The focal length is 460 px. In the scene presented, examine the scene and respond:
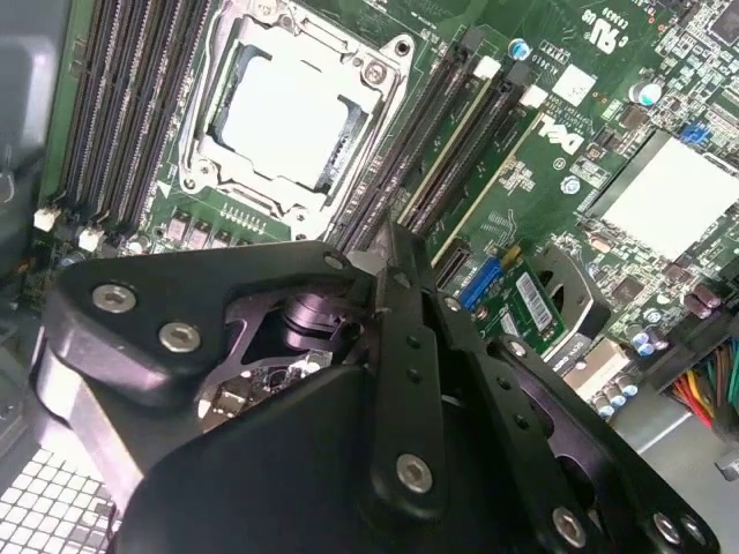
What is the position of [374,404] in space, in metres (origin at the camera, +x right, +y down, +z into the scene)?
(0.001, 0.022, 0.075)

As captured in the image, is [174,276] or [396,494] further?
[174,276]

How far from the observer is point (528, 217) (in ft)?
0.69

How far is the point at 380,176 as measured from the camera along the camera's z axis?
0.660ft

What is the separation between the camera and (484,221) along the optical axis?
21.2 cm

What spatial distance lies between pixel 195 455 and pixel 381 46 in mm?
163

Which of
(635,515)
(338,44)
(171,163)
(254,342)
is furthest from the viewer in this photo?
(171,163)

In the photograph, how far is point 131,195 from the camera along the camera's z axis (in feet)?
0.69

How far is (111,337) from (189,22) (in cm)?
15.3

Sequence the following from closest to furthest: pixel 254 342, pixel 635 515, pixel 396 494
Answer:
pixel 396 494, pixel 635 515, pixel 254 342

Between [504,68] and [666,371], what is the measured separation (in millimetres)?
172

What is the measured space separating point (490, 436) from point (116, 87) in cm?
19.4

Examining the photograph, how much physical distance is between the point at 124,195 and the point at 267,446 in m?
0.18

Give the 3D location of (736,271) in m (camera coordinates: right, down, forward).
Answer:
(0.174, -0.001, 0.214)

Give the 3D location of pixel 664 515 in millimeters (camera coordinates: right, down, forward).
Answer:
(56, 45, 85)

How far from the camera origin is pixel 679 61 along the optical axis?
17.5 centimetres

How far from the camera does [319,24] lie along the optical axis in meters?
0.17

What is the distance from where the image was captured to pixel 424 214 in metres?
0.21

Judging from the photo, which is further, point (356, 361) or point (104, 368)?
point (356, 361)

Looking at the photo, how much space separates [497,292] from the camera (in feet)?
0.68

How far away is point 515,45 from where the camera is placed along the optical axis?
0.17 metres

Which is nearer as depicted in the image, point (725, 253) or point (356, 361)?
point (356, 361)

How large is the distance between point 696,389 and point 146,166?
27.7 cm
